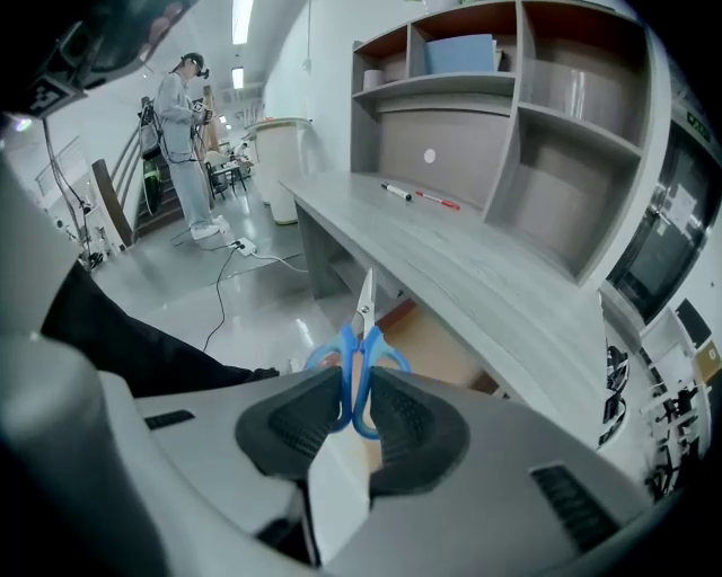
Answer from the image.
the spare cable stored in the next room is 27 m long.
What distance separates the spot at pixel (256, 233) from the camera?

116.8 cm

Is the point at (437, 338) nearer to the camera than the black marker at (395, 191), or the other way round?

The point at (437, 338)

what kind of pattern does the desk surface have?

faint wood-grain streaks

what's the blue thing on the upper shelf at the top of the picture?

it looks like a blue folder or binder.

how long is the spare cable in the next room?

the spare cable is 27 m long.

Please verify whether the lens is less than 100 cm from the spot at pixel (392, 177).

Yes

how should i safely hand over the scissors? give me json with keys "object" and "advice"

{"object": "scissors", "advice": "keep the blades closed and pointed away from people, and offer the handles first"}

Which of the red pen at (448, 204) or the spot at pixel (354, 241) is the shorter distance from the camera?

The spot at pixel (354, 241)

